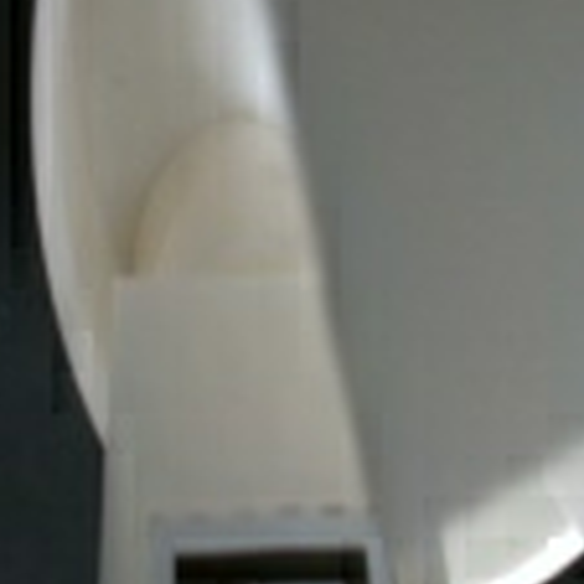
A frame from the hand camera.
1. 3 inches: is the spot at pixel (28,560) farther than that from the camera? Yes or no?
Yes.
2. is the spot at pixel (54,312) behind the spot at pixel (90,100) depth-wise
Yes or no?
Yes.
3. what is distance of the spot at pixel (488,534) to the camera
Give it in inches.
5.4 inches.
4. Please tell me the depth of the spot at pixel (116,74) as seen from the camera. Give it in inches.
4.7 inches.
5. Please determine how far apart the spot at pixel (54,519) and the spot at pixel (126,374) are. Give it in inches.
3.3 inches.
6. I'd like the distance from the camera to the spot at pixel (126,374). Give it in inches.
3.2 inches.
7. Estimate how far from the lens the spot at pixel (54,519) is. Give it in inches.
6.2 inches.
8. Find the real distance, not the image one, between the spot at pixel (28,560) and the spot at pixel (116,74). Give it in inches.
2.7 inches.
